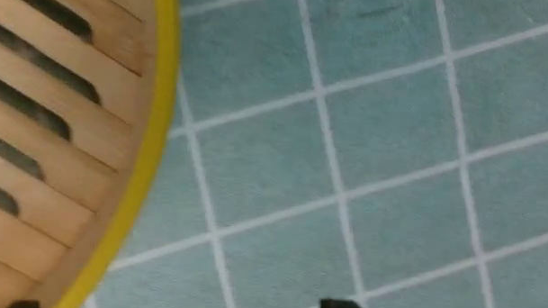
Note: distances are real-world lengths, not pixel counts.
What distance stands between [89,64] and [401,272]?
0.136 meters

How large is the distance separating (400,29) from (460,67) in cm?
2.7

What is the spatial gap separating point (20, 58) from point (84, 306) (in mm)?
88

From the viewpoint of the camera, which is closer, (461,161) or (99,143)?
(99,143)

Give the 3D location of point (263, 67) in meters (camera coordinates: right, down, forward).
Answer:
(-0.004, -0.029, 0.270)

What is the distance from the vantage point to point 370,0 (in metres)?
0.275

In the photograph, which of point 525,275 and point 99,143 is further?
point 525,275

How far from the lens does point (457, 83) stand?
293 mm

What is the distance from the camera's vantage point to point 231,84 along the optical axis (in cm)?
26.8

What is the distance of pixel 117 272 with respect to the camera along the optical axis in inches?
10.51

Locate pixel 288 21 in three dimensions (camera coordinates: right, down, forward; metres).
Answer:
(0.005, -0.044, 0.269)

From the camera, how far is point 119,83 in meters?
0.235

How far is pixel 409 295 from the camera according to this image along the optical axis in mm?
299

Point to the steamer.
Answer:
[165,95]

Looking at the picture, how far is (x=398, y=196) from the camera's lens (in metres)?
0.292

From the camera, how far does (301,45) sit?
0.273 meters

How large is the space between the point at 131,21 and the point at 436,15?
0.109m
